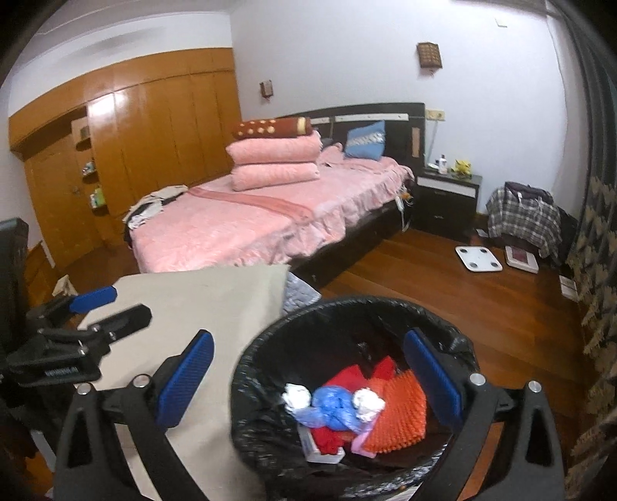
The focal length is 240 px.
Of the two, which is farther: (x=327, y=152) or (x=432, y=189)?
(x=327, y=152)

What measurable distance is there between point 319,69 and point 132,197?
2.819 meters

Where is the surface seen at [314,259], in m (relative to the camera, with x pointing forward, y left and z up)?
(1.133, -0.030, 0.020)

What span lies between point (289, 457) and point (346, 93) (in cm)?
264.1

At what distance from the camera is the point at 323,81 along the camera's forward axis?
2.015 m

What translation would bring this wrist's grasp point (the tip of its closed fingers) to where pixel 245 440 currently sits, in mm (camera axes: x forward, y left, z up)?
(72, 72, -160)

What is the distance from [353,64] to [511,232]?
2.073 metres

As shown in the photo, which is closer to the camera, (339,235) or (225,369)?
(225,369)

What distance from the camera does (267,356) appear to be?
0.353m

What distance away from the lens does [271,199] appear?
124.9 centimetres

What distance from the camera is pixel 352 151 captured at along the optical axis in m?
1.899

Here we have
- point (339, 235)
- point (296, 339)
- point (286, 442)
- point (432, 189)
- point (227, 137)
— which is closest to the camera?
point (286, 442)

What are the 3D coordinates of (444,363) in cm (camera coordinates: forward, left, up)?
(8.3, -5.9, -4.3)

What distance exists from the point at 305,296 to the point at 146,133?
3262 mm

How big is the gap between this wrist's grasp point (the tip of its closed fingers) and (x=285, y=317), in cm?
28.1

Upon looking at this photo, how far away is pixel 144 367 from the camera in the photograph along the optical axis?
333mm

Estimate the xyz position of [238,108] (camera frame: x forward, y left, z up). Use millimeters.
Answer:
(3105, 1135, 2490)

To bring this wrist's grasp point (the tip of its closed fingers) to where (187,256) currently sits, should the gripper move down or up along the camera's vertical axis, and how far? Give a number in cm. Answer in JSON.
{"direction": "up", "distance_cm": 6.4}

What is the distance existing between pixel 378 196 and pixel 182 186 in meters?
1.733

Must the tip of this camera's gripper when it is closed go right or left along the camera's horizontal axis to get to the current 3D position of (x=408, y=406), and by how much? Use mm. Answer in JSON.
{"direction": "right", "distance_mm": 147}

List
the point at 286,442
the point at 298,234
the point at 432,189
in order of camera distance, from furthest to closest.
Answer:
1. the point at 432,189
2. the point at 298,234
3. the point at 286,442

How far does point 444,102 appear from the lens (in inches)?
53.59

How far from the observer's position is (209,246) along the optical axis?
849 millimetres

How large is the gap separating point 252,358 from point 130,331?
0.746 feet

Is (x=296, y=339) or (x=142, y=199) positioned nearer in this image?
(x=296, y=339)

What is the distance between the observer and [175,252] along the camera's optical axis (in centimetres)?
83.6

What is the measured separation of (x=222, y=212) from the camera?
1.174m
